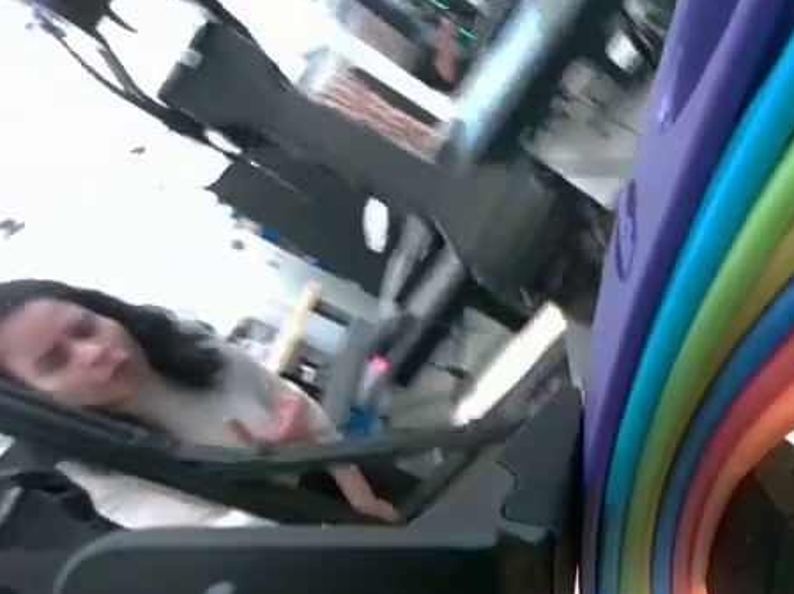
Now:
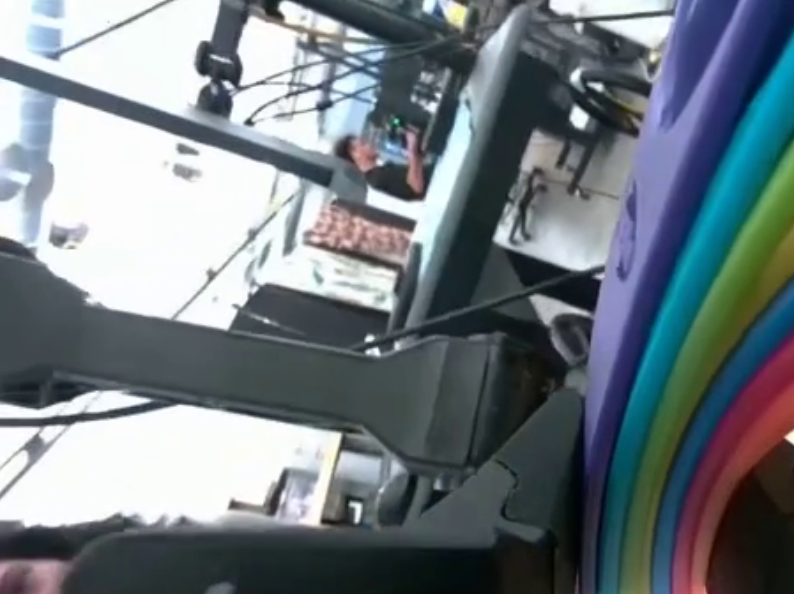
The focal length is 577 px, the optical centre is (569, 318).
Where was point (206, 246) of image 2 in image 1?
hidden
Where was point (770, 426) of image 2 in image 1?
on the gripper
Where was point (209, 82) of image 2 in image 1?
out of view
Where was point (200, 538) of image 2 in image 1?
on the gripper
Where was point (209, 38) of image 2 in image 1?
out of view
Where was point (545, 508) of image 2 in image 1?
on the gripper
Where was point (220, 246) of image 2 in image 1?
hidden
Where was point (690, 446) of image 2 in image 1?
on the gripper
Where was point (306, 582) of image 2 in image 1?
on the gripper
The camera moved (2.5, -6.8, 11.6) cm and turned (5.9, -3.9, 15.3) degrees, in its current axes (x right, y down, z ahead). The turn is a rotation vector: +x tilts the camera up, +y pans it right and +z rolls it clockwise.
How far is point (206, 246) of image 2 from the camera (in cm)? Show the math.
In image 1: hidden, so can't triangulate
Depth ≈ 372.7 cm
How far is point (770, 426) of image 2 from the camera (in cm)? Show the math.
In image 1: it moves with the camera, so can't triangulate
Depth ≈ 6.4 cm
